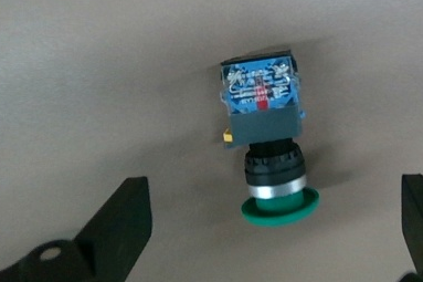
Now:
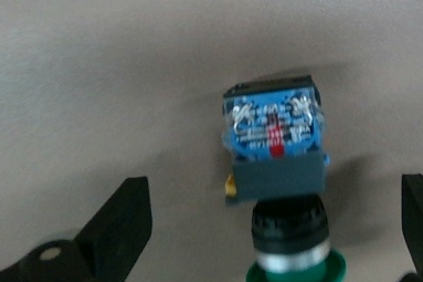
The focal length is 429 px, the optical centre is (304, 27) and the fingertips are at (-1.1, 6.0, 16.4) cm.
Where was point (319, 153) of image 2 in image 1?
[296, 107]
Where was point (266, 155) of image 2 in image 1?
[254, 108]
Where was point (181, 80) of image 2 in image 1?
[188, 55]
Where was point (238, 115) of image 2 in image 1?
[232, 79]
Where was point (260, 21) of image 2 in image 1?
[251, 7]
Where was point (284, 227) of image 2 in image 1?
[269, 164]
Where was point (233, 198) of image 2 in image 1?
[230, 143]
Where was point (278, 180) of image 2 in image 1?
[264, 128]
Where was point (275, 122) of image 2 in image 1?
[261, 83]
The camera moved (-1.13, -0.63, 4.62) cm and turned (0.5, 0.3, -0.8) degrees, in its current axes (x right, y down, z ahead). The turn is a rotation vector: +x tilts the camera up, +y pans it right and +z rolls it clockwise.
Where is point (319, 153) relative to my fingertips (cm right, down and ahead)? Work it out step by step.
In image 1: (296, 107)
Lens distortion: small
Without the rotation = (296, 107) rotated by (-0.5, -0.3, 0.8) degrees = (293, 111)
Parallax in y = 111 - 153 = -42 px
Pixels from centre = 111 - 27 = 84 px
Depth = (focal length · move down - pixels from centre · move ahead) / parallax = (429 · (-0.63) - 84 · 4.62) / (-42) = (-270.27 - 388.08) / (-42) = -658.35 / (-42) = 15.7 cm
Right of the camera = (x - centre x) · depth / focal length = (319 - 304) · 15.7 / 429 = 0.5 cm
Down from the camera = (y - centre y) · depth / focal length = (153 - 27) · 15.7 / 429 = 4.6 cm
Offset = (right, down, depth) - fingertips = (0.5, 4.6, 15.7) - (-1.1, 6.0, 16.4) = (1.6, -1.4, -0.7) cm
If I closed now, would that point be between the fingertips? maybe
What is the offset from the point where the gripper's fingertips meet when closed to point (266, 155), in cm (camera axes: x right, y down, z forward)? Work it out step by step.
In image 1: (254, 108)
Lens distortion: small
Without the rotation = (254, 108) rotated by (-0.5, -0.3, 0.8) degrees = (250, 111)
Parallax in y = 111 - 155 = -44 px
Pixels from centre = 111 - 27 = 84 px
Depth = (focal length · move down - pixels from centre · move ahead) / parallax = (429 · (-0.63) - 84 · 4.62) / (-44) = (-270.27 - 388.08) / (-44) = -658.35 / (-44) = 15.0 cm
Right of the camera = (x - centre x) · depth / focal length = (266 - 304) · 15.0 / 429 = -1.3 cm
Down from the camera = (y - centre y) · depth / focal length = (155 - 27) · 15.0 / 429 = 4.5 cm
Offset = (right, down, depth) - fingertips = (-1.3, 4.5, 15.0) - (-1.1, 6.0, 16.4) = (-0.2, -1.5, -1.4) cm
If I closed now, would that point be between the fingertips? maybe
